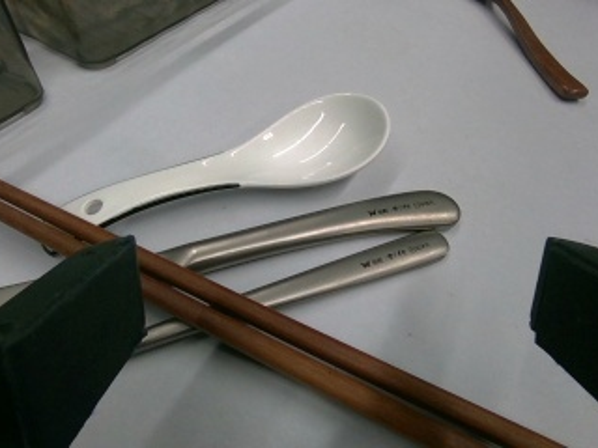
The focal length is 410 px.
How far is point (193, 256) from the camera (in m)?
0.134
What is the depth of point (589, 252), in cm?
7.4
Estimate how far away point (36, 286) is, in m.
0.066
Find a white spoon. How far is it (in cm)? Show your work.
Pixel: (316, 146)
Edges: (86, 219), (387, 119)
Apparent size = sqrt((387 - 86)**2 + (219 - 119)**2) = 317 px
Real size ~ 11.7 cm
Depth = focal length * real size / apparent size = 410 * 11.7 / 317 = 15.1 cm
